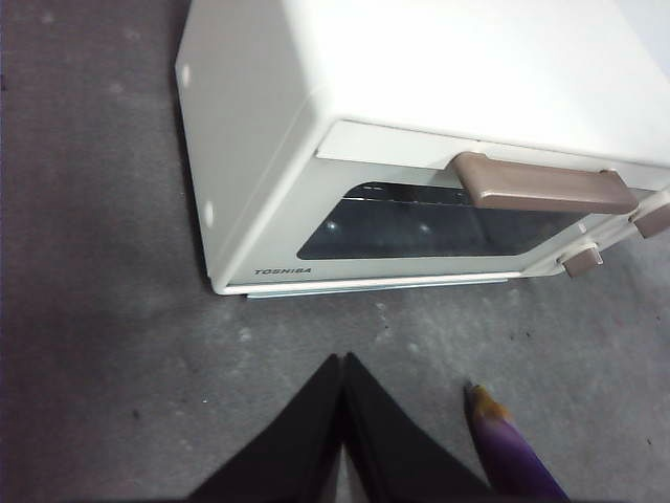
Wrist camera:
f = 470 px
[request] Depth check: which is nearer the camera, the oven @ <440, 116> or the surface at <250, 265>?
[reply] oven @ <440, 116>
[request] Is the surface at <63, 104> nearer the camera than the surface at <22, 362> is?
[reply] Nope
[request] Given 0.17 m, is the surface at <125, 249> nearer the camera than that?
[reply] Nope
[request] What's the distance from my viewpoint to the surface at <467, 483>? Use m. Leave out the unit.
[reply] 0.066
[request] From this vantage point, how far off is the surface at <518, 71>? Use m. Leave out the unit.
[reply] 0.262
[request] Please tell me the depth of the surface at <623, 298> as seen from the camera. Use m. Leave out the unit.
[reply] 0.590
[request] I'd like to know the distance between the oven @ <440, 116> and the surface at <518, 71>. Use m. Leave out the unit.
[reply] 0.087
[request] Between the surface at <623, 298> and the surface at <22, 362>, how far is it? Use m. Leave out the unit.
[reply] 0.617
